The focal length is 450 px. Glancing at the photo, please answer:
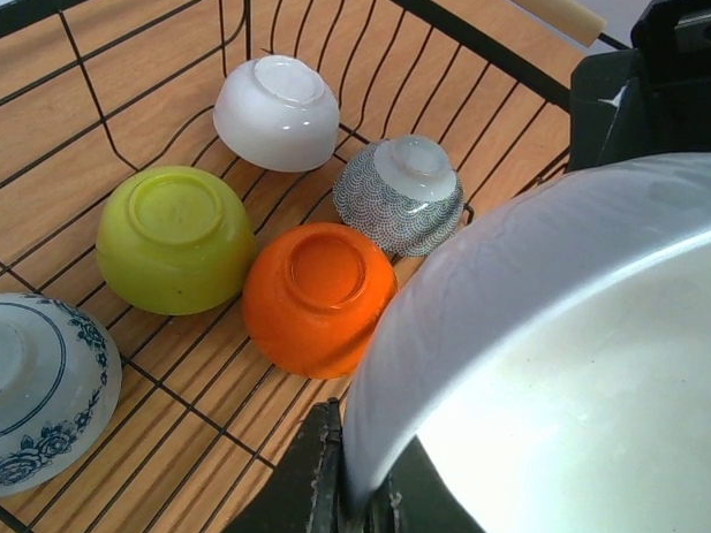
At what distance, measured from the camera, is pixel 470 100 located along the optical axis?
544mm

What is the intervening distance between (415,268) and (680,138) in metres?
0.260

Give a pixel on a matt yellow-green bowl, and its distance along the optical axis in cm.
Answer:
[173,236], 28.9 cm

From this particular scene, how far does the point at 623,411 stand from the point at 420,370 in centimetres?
9.8

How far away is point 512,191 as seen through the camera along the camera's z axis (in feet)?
1.603

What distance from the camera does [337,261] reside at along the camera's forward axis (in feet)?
0.973

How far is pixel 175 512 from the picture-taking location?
0.278 metres

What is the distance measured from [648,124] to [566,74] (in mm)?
564

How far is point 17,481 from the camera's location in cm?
23.6

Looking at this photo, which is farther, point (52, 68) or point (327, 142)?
point (52, 68)

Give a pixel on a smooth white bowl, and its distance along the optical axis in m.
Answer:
(278,109), 0.353 m

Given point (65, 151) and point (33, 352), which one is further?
point (65, 151)

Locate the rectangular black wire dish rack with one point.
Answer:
(477, 43)

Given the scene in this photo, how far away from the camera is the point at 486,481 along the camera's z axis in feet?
0.425

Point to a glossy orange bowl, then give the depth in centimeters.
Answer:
(318, 296), 28.4 centimeters

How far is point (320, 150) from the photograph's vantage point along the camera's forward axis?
37.9 centimetres

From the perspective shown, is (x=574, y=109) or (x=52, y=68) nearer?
(x=574, y=109)

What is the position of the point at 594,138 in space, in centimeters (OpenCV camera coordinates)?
(7.0, -3.7, 13.2)

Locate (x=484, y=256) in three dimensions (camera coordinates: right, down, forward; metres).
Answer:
(0.021, -0.002, 0.073)

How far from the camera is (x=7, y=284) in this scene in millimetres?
317

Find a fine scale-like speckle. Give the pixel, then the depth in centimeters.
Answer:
(400,199), 34.2 centimeters

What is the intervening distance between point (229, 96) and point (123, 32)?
200mm
